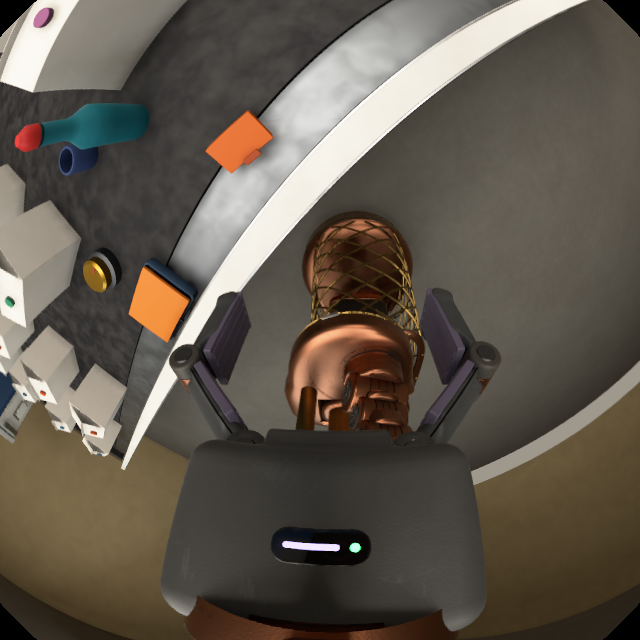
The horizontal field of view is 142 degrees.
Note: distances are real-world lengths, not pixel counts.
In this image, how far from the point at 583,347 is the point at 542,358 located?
2.132 ft

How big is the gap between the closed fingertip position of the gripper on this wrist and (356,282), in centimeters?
112.8

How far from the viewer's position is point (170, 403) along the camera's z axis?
253.8 centimetres

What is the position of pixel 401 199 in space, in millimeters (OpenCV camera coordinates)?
(407, -602, 1148)

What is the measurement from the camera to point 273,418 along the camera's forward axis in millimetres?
2457

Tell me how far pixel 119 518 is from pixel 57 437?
160.7 cm

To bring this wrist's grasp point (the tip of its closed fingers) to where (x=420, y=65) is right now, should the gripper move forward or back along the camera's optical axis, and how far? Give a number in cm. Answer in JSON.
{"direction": "forward", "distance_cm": 2.9}

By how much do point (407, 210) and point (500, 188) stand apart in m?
0.570

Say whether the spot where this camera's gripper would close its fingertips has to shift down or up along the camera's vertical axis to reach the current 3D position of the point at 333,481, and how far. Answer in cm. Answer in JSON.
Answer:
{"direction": "down", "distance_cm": 4.1}

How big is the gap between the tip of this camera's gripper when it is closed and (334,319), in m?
0.507

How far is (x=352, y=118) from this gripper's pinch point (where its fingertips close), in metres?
0.226

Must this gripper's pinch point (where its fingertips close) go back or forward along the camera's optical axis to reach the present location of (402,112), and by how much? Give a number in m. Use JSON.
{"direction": "forward", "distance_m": 0.069}

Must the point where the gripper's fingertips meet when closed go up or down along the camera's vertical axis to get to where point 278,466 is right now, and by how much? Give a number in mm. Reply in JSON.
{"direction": "down", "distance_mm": 39}

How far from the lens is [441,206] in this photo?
1.141m

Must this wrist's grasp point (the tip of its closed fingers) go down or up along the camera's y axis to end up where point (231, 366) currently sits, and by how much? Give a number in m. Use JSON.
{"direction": "down", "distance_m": 0.029}

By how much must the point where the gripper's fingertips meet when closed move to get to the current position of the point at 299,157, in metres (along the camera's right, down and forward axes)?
(-0.041, -0.261, 0.230)

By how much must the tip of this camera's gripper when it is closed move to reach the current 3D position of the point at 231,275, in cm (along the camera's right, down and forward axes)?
(-13.3, -5.6, 21.2)

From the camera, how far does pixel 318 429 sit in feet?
8.311

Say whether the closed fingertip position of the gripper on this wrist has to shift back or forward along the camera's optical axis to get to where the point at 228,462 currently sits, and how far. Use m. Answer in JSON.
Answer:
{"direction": "back", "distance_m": 0.086}

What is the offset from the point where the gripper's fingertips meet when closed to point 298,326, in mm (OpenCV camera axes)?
(-149, 50, 1555)
